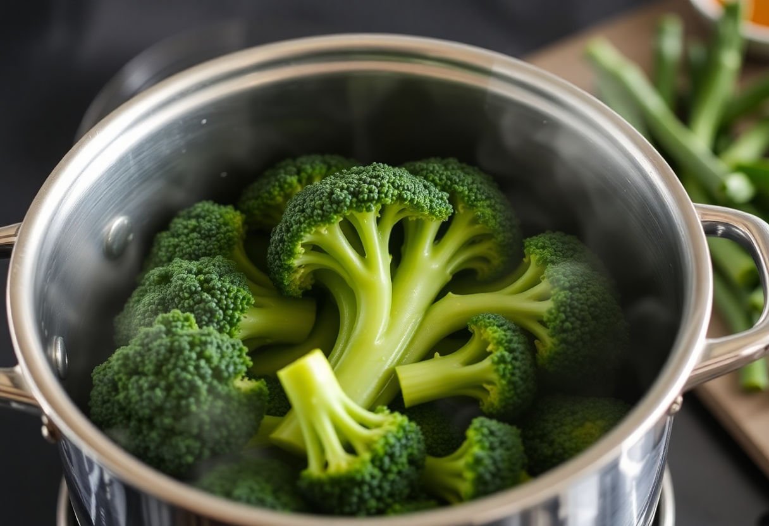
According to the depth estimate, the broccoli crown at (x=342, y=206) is 42.2 cm from the camera.
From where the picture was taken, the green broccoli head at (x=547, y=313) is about 42.7 cm away.
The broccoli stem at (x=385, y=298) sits 43.3 cm from the camera.
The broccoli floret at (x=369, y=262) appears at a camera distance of 43.6 cm.
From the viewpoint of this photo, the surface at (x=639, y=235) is 44.8 cm away.
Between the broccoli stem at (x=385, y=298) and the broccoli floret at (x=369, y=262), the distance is 1.4 cm.
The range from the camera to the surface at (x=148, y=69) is 65.1 cm.
